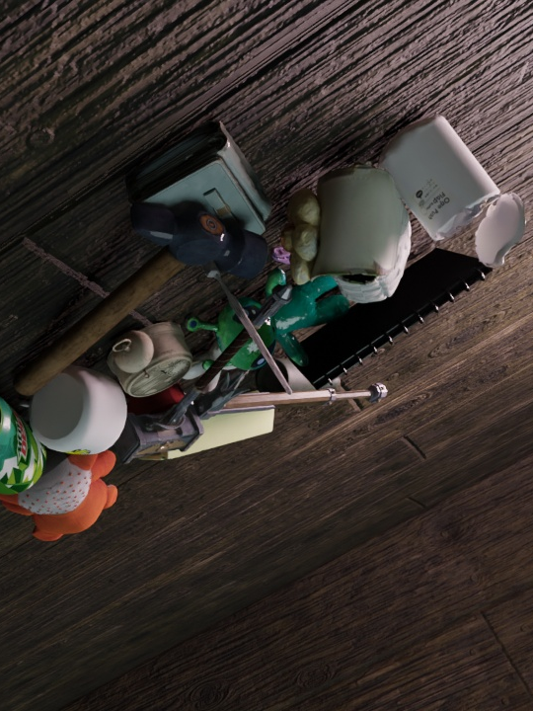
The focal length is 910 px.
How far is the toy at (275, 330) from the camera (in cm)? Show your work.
Edge pixels: (215, 349), (335, 281)
True size across the line of sight ~ 15.8 cm
Apparent size = sqrt((335 - 215)**2 + (349 - 281)**2) = 138 px
Depth = focal length * true size / apparent size = 910 * 15.8 / 138 = 104.2 cm
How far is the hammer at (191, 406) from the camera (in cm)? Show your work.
Edge pixels: (112, 450), (289, 296)
True size across the line of sight ~ 25.5 cm
Apparent size = sqrt((289 - 112)**2 + (450 - 296)**2) = 235 px
Depth = focal length * true size / apparent size = 910 * 25.5 / 235 = 98.7 cm
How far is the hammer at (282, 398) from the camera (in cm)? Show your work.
Edge pixels: (203, 411), (386, 395)
True size across the line of sight ~ 24.1 cm
Apparent size = sqrt((386 - 203)**2 + (411 - 395)**2) = 184 px
Depth = focal length * true size / apparent size = 910 * 24.1 / 184 = 119.2 cm
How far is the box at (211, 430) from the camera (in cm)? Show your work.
Edge pixels: (138, 452), (274, 414)
True size across the line of sight ~ 20.1 cm
Apparent size = sqrt((274 - 138)**2 + (452 - 414)**2) = 141 px
Depth = focal length * true size / apparent size = 910 * 20.1 / 141 = 129.7 cm
